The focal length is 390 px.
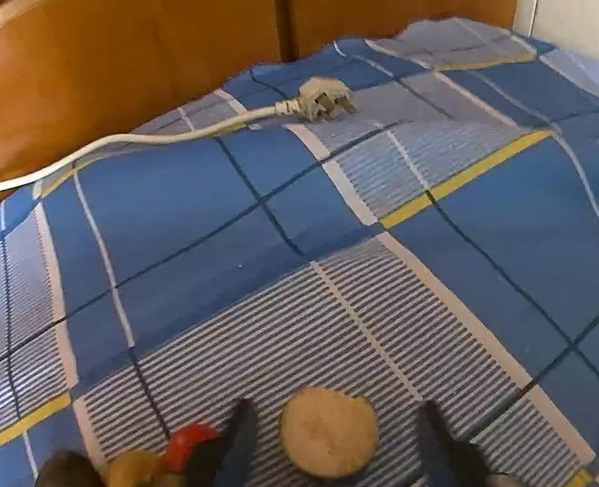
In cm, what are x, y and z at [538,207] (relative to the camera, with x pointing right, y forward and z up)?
(13.5, 19.1, 2.5)

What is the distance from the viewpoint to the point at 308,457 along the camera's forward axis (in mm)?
107

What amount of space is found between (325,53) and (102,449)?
14.79 inches

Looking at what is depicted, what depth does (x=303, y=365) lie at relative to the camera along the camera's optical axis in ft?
0.499

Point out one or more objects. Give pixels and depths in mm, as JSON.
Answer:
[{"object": "checked bedspread", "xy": [464, 219], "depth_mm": 195}]

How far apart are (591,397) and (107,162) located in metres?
0.301

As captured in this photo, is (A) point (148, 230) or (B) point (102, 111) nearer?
(A) point (148, 230)

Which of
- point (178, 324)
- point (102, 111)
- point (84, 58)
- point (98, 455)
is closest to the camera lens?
point (98, 455)

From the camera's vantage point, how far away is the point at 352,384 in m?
0.144

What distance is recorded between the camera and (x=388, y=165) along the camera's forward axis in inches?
8.01

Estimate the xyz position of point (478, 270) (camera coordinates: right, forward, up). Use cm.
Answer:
(8.6, 17.3, -1.1)

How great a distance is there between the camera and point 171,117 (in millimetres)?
304

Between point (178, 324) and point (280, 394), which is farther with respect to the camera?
point (178, 324)

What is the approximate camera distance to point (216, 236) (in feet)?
0.665

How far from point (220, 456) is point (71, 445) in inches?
4.31

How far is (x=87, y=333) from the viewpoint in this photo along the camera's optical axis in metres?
0.173

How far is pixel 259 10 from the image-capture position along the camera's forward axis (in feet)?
1.023

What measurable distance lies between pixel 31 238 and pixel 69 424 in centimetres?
14.1
